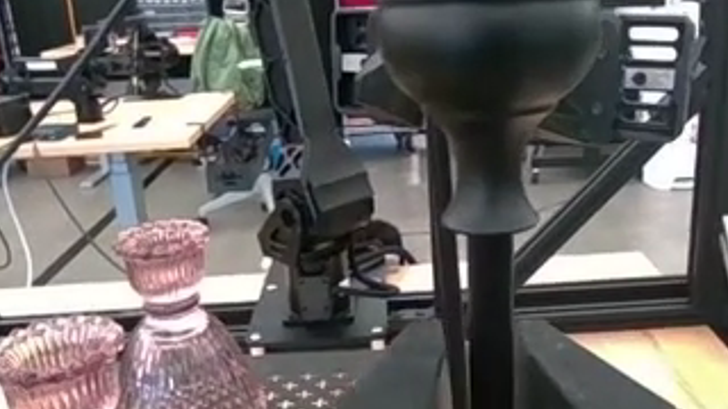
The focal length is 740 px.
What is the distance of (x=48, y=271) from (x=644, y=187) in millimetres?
3027

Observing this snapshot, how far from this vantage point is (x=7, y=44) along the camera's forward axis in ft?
16.399

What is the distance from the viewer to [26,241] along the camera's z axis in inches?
134.46

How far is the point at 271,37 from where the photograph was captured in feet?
2.031

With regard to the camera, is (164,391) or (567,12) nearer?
(567,12)

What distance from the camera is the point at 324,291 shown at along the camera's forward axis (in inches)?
26.79

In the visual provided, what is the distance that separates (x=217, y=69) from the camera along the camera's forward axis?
3510 mm

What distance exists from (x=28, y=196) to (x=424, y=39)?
4.293m

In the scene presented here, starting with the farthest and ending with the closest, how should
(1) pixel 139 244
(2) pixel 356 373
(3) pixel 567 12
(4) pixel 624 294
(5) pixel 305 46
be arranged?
(4) pixel 624 294 → (5) pixel 305 46 → (2) pixel 356 373 → (1) pixel 139 244 → (3) pixel 567 12

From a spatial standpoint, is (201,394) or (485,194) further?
(201,394)

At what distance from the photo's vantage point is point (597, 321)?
0.672 m

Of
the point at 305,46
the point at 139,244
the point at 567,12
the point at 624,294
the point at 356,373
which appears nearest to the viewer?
the point at 567,12

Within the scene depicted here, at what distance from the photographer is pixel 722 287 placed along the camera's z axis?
65.0 cm

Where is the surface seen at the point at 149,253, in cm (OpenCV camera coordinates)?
(-8.8, 2.0, 30.9)

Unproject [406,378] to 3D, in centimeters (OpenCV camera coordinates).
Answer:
(0.5, 2.0, 8.2)

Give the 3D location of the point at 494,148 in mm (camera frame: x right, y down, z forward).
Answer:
(16, -7, 86)

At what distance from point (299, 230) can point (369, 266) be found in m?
0.180

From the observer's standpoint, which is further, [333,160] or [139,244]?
[333,160]

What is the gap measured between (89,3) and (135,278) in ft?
17.209

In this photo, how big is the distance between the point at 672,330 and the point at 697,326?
2.7 centimetres

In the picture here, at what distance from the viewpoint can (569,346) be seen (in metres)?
0.092

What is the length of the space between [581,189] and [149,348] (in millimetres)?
434

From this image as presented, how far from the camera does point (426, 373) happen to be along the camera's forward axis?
8.4cm
